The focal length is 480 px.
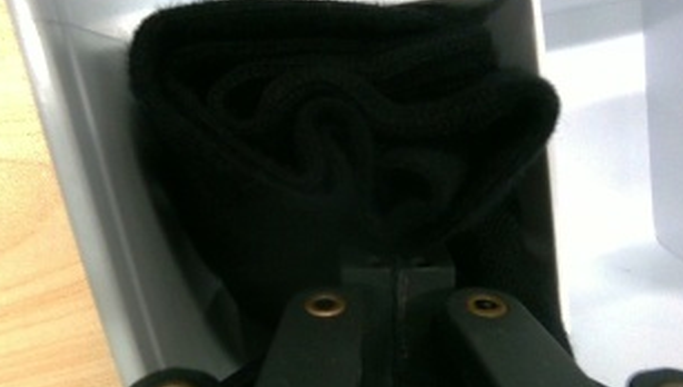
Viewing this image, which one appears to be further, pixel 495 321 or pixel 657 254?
pixel 657 254

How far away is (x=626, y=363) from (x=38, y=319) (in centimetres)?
13.9

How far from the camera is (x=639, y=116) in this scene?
0.134m

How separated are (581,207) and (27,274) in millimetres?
151

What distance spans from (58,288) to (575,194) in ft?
0.466

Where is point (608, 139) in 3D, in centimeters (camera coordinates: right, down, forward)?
(7.4, -1.5, 13.4)

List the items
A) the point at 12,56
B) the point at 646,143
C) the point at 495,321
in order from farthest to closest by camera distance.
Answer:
the point at 646,143 > the point at 12,56 > the point at 495,321

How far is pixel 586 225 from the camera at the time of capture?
0.453 feet

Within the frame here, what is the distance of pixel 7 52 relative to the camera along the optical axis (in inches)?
4.42

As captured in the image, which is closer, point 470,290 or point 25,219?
point 470,290

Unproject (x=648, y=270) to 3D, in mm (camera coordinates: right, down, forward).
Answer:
(83, 21, 132)

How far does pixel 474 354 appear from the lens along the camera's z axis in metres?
0.062

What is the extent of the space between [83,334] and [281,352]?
0.093m

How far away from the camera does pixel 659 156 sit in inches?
5.20

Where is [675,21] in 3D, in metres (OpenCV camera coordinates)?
(0.082, -0.042, 0.120)

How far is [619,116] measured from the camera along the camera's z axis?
13.3 cm

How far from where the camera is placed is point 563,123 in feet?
0.434

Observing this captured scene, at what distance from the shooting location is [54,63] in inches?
1.83

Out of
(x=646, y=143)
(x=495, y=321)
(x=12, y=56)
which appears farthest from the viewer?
(x=646, y=143)

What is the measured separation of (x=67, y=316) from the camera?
12.6cm

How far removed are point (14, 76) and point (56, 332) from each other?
0.218ft

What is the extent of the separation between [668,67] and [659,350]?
71 millimetres

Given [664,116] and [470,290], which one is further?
[664,116]
